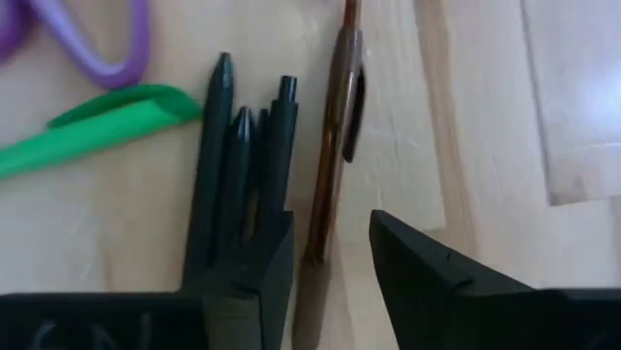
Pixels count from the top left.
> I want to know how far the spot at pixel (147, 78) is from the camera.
~12.6 centimetres
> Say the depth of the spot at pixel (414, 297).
~7.3 centimetres
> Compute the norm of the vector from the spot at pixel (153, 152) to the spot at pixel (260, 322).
~9.5 centimetres
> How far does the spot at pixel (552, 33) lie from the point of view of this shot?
~13.3 centimetres
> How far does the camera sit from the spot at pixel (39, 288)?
~12.9 centimetres
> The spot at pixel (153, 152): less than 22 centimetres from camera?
Yep
